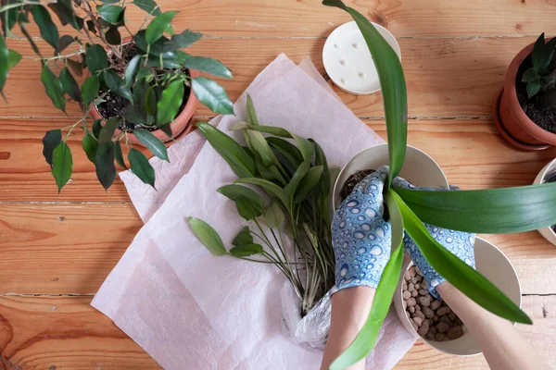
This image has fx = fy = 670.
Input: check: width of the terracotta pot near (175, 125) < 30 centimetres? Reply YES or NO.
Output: YES
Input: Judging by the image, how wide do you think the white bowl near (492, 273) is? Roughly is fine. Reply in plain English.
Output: I'd put it at 20 centimetres.
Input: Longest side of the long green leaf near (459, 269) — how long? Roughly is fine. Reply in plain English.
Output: Roughly 25 centimetres at its longest.
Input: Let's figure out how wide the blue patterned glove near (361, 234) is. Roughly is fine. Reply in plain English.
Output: 9 centimetres
